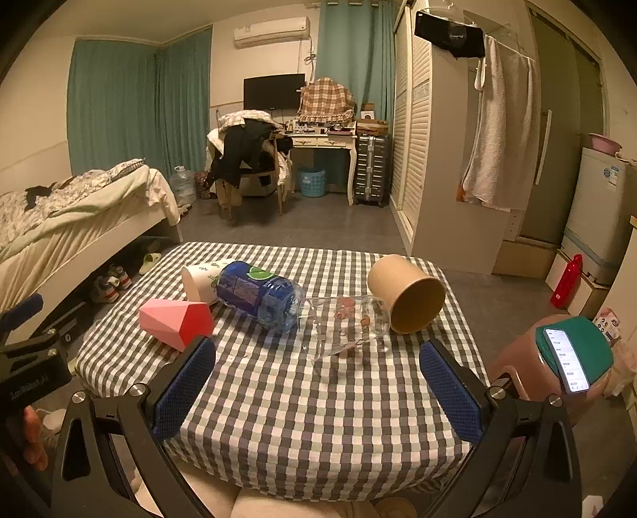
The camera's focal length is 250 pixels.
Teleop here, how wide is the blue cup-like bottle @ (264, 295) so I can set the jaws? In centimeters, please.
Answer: 6 centimeters.
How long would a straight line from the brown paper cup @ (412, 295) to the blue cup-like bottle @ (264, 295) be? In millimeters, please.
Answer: 211 millimeters.
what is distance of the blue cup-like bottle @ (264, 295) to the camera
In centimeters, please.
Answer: 28 centimeters.
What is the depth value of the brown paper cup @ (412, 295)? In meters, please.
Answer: 0.34 meters.
